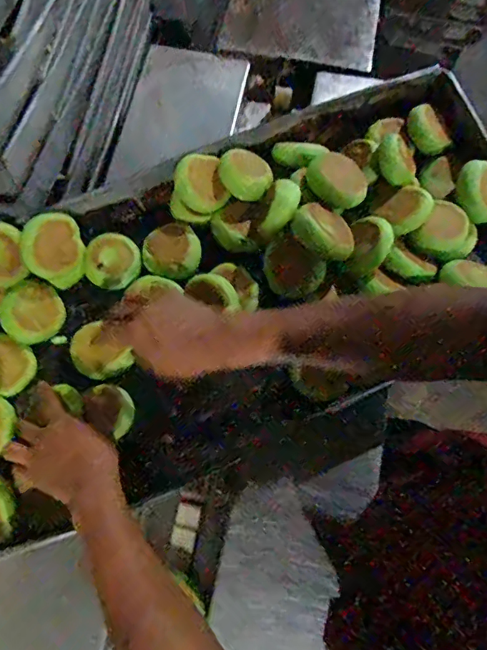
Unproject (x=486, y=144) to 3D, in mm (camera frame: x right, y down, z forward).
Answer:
(328, -244, 666)

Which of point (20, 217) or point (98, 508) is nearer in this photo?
point (98, 508)

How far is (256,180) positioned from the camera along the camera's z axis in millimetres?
612

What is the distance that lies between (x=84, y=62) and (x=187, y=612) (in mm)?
682

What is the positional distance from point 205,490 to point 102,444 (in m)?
0.151

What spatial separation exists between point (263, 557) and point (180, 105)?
62.6cm

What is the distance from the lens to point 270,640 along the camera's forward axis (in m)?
0.540

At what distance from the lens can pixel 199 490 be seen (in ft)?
1.916

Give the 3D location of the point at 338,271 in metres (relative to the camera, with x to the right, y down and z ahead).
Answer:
(0.112, -0.063, 0.579)

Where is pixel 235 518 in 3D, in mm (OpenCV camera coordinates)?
(-10, 230, 581)

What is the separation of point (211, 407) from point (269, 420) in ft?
0.236

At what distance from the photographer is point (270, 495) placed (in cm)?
58.2

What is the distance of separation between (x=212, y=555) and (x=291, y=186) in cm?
44.6

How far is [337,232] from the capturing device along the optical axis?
0.581 metres

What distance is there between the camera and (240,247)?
62.2 centimetres

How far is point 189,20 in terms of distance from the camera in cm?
90.6

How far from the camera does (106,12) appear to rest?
28.01 inches

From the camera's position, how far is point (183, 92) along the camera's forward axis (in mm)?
723

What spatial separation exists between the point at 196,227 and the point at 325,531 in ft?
1.319

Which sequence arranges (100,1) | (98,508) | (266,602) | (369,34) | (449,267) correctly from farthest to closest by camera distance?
1. (369,34)
2. (100,1)
3. (449,267)
4. (266,602)
5. (98,508)

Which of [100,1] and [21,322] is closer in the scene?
[21,322]

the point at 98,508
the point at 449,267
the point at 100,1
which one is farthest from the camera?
the point at 100,1

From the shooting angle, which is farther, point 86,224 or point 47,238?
point 86,224
